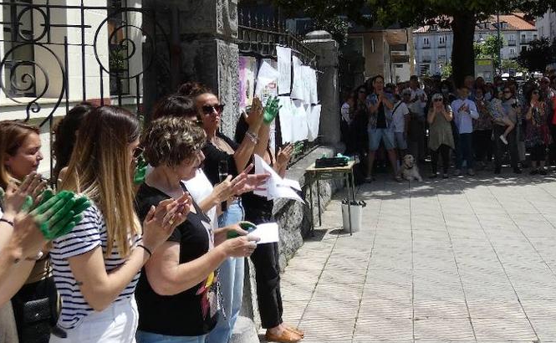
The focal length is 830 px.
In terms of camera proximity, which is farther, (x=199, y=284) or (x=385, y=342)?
(x=385, y=342)

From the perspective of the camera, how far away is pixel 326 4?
17637 mm

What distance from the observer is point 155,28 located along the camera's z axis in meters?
6.00

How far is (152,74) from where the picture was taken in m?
6.05

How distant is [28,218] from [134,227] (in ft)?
2.81

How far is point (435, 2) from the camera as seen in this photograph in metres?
15.0

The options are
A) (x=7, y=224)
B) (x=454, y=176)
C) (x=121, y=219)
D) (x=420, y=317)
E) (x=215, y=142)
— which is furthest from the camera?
(x=454, y=176)

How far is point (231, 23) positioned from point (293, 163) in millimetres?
4058

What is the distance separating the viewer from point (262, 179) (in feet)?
13.5

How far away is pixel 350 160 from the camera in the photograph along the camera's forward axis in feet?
33.6

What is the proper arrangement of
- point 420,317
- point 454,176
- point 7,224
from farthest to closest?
point 454,176, point 420,317, point 7,224

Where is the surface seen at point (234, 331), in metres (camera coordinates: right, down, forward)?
(-0.28, 1.05, 5.51)

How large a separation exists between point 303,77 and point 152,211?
301 inches

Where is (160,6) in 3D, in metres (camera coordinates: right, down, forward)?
(-0.83, -1.18, 5.99)

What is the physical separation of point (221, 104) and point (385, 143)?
10.0 metres

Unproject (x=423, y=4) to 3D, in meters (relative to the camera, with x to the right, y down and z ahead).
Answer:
(2.85, -3.27, 15.96)

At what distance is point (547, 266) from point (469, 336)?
98.6 inches

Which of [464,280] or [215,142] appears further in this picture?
[464,280]

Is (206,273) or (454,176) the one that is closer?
(206,273)

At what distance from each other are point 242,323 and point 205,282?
1996 mm

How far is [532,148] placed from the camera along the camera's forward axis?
15.8 metres

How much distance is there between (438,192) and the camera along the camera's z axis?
44.7ft

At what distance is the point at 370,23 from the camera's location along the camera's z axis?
17449 millimetres
